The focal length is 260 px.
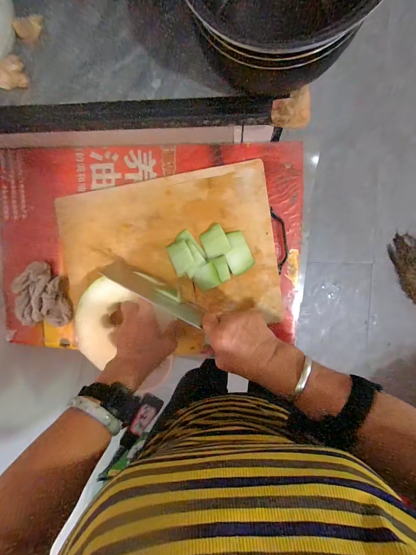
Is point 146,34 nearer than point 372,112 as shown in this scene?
Yes

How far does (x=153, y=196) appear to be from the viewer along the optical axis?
48.3 centimetres

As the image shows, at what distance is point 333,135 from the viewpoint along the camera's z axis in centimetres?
100.8

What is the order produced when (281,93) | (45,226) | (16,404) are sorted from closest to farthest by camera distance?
1. (281,93)
2. (45,226)
3. (16,404)

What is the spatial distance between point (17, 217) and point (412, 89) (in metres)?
1.332

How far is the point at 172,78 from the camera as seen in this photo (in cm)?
34.6

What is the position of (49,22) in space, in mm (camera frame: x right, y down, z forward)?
(-218, -351, 356)

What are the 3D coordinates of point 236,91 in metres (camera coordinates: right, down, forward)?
(0.038, -0.249, 0.345)

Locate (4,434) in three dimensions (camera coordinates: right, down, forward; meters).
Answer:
(-0.445, 0.343, 0.563)

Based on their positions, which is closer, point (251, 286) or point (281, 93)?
point (281, 93)

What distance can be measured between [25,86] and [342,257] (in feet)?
3.786

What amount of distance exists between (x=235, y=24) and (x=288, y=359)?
448 mm

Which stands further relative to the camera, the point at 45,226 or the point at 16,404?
the point at 16,404

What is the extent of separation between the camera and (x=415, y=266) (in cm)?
109.7

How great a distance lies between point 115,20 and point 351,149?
3.274 feet

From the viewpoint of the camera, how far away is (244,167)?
457mm

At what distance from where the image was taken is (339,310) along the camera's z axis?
114.7cm

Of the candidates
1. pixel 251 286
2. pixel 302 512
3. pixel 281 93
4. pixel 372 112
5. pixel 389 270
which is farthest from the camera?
pixel 389 270

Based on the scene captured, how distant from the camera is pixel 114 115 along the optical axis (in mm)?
369

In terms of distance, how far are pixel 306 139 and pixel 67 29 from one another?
0.923 m

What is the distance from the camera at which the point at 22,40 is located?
0.357 meters

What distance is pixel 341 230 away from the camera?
1.126 meters

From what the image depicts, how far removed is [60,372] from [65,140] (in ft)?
1.953
